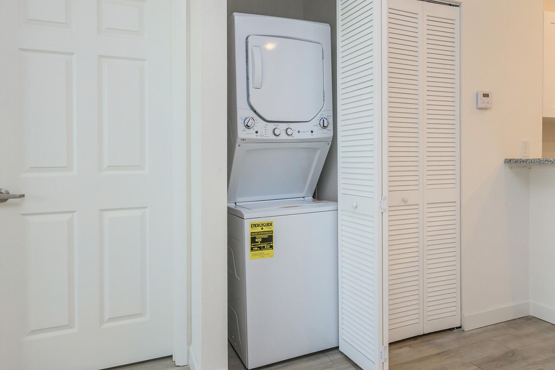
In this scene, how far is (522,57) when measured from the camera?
2563 millimetres

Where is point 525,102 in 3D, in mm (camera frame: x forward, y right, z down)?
(2599, 1710, -571)

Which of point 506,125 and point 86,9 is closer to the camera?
point 86,9

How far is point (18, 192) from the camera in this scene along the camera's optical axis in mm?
1752

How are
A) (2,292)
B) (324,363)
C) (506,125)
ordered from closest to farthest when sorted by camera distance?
(2,292) → (324,363) → (506,125)

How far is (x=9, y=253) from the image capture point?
68.6 inches

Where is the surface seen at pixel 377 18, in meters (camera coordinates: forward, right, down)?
(1.73, 0.47, -0.78)

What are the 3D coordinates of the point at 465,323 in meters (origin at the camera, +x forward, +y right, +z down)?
(2.45, 1.20, 0.89)

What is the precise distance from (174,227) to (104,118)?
0.68 m

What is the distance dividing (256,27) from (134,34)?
647 mm

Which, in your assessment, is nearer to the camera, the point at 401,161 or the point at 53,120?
the point at 53,120

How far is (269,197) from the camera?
231 cm

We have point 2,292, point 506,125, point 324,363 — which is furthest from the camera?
point 506,125

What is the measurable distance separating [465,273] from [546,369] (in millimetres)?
617

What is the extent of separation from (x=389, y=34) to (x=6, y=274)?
7.74 ft

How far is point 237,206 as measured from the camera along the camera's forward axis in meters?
2.18

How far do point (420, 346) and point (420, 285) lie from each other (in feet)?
1.12

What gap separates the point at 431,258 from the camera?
234 centimetres

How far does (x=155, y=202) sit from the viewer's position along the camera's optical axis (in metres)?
2.02

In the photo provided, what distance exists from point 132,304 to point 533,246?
2.67 meters

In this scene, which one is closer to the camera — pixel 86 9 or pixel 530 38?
pixel 86 9

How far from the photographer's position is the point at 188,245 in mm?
2014

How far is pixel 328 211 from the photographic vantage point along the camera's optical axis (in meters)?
2.13
